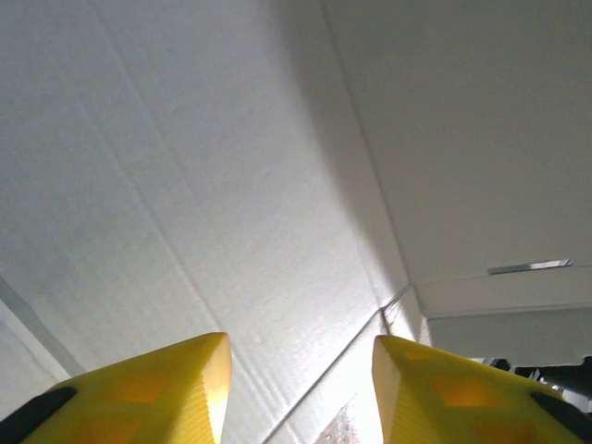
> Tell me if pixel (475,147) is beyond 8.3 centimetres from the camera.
yes
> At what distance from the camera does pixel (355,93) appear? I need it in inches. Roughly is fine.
around 7 inches
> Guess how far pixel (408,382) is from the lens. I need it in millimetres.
around 66 millimetres
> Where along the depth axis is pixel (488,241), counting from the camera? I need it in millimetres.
around 197 millimetres
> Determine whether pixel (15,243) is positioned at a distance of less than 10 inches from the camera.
yes
